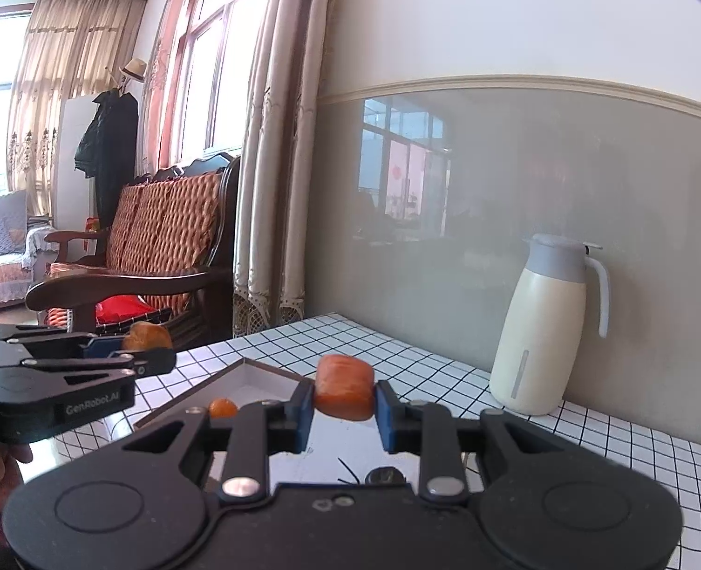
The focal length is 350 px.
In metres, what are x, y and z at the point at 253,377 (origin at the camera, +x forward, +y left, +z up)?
(0.489, 0.145, -0.136)

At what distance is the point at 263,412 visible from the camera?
88 millimetres

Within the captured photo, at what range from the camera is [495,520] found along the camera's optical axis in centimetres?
4.4

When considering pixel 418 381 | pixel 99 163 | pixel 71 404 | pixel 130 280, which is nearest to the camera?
pixel 71 404

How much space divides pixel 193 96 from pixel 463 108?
1694 mm

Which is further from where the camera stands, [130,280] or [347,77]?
[347,77]

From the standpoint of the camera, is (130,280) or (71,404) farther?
(130,280)

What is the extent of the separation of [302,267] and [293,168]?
251 millimetres

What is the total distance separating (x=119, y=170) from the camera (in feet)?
6.15

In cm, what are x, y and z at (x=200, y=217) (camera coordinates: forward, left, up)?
(100.6, 46.7, 21.5)

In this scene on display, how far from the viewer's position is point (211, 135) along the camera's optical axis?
1466 mm

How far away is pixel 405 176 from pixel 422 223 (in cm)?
10.9

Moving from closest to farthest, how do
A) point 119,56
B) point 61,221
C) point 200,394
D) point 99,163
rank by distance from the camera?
point 200,394, point 99,163, point 61,221, point 119,56

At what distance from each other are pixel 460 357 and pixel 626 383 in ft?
1.12

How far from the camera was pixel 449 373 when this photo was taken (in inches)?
23.69

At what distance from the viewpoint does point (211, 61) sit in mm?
1471

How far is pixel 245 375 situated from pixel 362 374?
0.40m

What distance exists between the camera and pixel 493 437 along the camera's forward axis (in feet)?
0.24

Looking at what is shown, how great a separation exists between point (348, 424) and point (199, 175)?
1.05 meters

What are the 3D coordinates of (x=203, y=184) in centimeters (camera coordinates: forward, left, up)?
(104.0, 47.9, 33.6)

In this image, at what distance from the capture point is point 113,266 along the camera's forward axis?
1707mm

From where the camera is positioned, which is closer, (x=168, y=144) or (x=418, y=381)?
(x=418, y=381)

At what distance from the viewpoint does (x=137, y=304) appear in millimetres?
997
